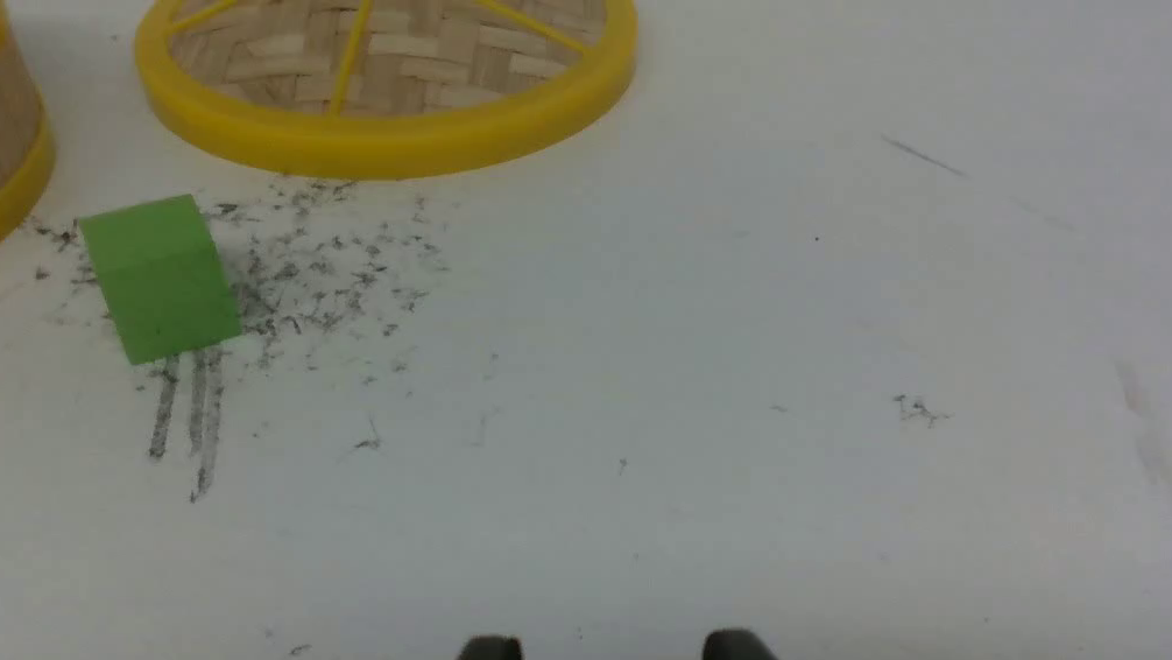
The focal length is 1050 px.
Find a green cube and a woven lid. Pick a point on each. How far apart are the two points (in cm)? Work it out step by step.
Green cube: pixel (161, 276), depth ≈ 30.8 cm
Woven lid: pixel (382, 145), depth ≈ 38.9 cm
Offset across the image ≈ 7.9 cm
Depth offset = 38.9 − 30.8 = 8.1 cm
Distance = √(offset across the image² + depth offset²) = √(7.9² + 8.1²) = 11.3 cm
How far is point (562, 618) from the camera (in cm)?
25.5
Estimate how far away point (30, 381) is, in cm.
31.9
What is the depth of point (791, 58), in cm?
47.2
